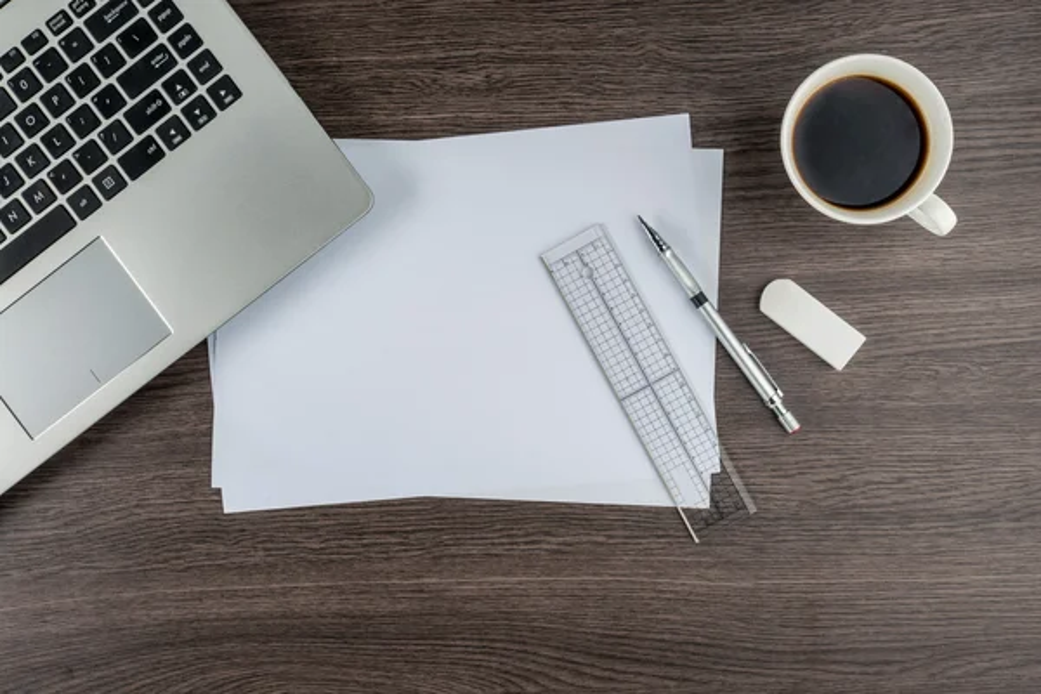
<question>Quick one: depth of the coffee cup at pixel (870, 143)? In cm, please.</question>
<answer>76.4 cm</answer>
<question>At what distance from the camera does the white eraser at pixel (811, 323) appear? In cm, please.</question>
<answer>79.0 cm</answer>
<question>Report the point-to-point distance between the white eraser at pixel (811, 323) and the white ceramic mug at pixel (934, 155). In cm, please.</question>
<answer>11.5 cm</answer>
<question>What's the spatial distance between the transparent ruler at pixel (648, 379) and the coffee cup at pixel (870, 143)? In cm, please.</question>
<answer>18.1 cm</answer>
<question>From where this photo was taken, how far away is the white ceramic mug at pixel (934, 155)? In cm, please.</question>
<answer>74.9 cm</answer>
<question>Tell me how far into the scene the transparent ruler at pixel (648, 379) sits, measured from the camera. In cm, please.</question>
<answer>80.2 cm</answer>
